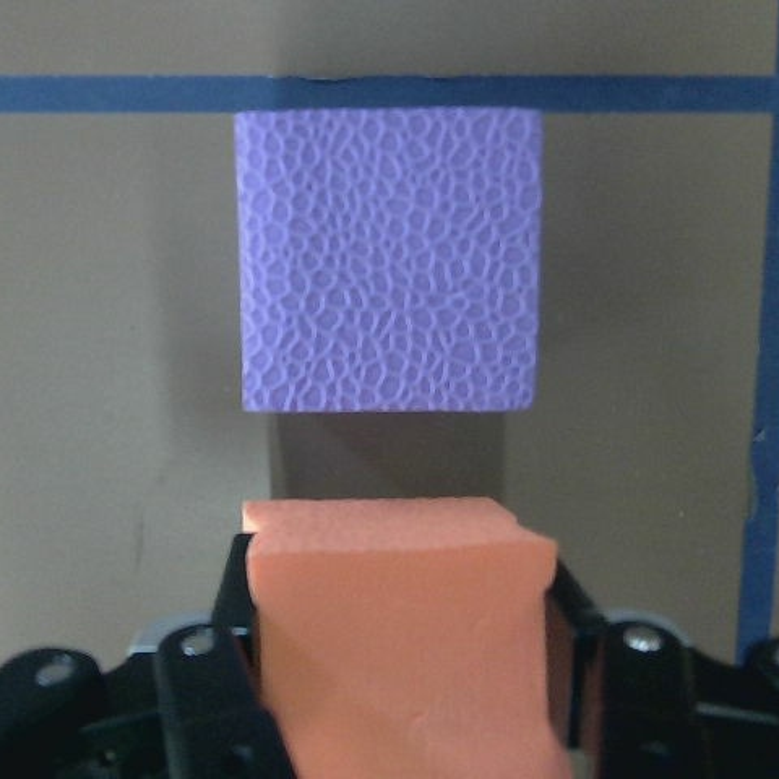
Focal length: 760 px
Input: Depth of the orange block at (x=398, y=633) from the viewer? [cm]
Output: ~15cm
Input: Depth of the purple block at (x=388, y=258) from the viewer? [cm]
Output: ~15cm
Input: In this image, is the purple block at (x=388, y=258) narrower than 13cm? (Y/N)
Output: Y
